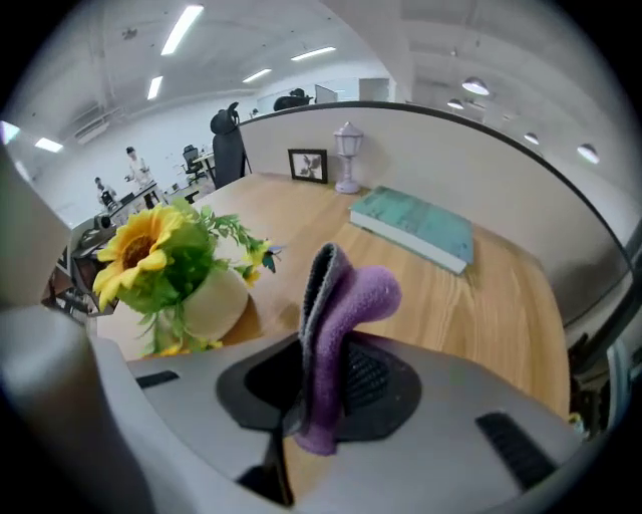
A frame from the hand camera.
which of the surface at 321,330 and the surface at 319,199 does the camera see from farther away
The surface at 319,199.
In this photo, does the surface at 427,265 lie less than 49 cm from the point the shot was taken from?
Yes.
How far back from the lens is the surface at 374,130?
32.5 cm.
